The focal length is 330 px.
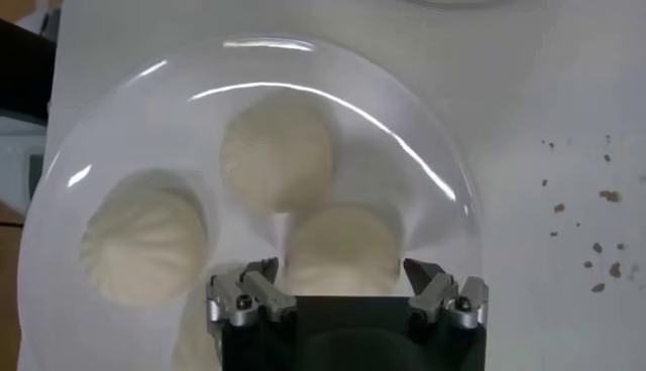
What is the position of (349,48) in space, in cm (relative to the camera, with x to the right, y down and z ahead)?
(1.9, -11.3, 27.0)

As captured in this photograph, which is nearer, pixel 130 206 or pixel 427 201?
pixel 130 206

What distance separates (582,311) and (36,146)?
1043 mm

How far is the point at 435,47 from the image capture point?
270 mm

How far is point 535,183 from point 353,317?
0.196m

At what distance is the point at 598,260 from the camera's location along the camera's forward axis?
24.9cm

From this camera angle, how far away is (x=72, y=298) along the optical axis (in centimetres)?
23.5

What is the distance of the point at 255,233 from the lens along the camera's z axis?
0.818ft

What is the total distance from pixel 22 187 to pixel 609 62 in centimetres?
108.6

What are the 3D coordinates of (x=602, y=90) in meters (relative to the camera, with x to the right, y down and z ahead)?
(0.223, -0.078, 0.265)

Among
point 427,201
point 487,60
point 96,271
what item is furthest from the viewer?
point 487,60

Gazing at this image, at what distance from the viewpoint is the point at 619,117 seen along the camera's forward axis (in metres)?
0.262

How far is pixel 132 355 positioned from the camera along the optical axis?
237 mm

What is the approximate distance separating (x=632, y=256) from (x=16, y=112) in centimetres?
93.2

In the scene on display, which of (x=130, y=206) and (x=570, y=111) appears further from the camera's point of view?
(x=570, y=111)

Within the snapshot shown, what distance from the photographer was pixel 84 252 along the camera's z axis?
207mm

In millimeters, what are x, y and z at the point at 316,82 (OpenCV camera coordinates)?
(-8, -78, 247)

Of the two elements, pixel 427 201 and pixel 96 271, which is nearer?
pixel 96 271

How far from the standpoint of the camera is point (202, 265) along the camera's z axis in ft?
0.765

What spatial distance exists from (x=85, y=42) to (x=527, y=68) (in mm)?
366

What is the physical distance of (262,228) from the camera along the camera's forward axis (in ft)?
0.819

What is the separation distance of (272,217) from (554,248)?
217mm

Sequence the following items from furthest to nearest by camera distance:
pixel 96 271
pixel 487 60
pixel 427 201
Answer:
pixel 487 60
pixel 427 201
pixel 96 271
